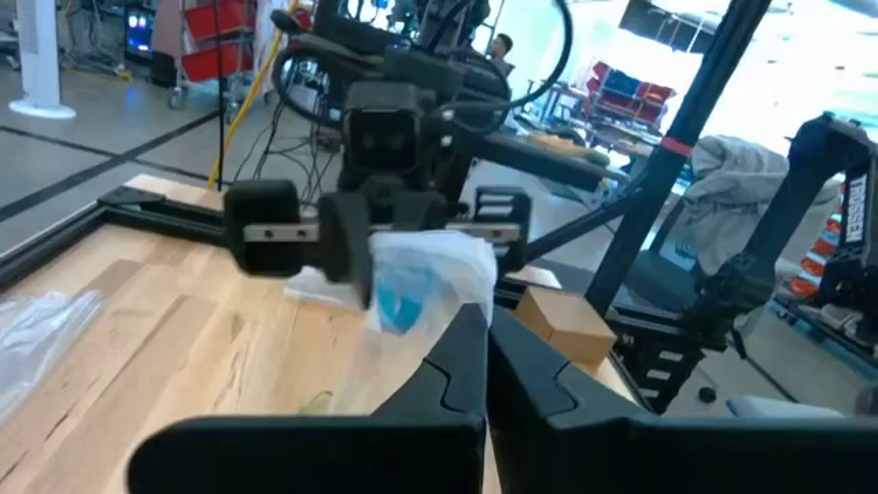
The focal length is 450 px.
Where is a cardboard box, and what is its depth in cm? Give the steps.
Pixel: (556, 313)
Edge pixels: (527, 290), (609, 353)
Size in the image = sqrt((609 - 527)**2 + (353 - 290)**2) = 103 px
True size ~ 14.4 cm
Distance from the camera = focal length * true size / size in the image = 450 * 14.4 / 103 = 62.9 cm
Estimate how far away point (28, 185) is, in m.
1.997
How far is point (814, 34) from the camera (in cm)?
349.4
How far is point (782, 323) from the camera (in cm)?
333.8
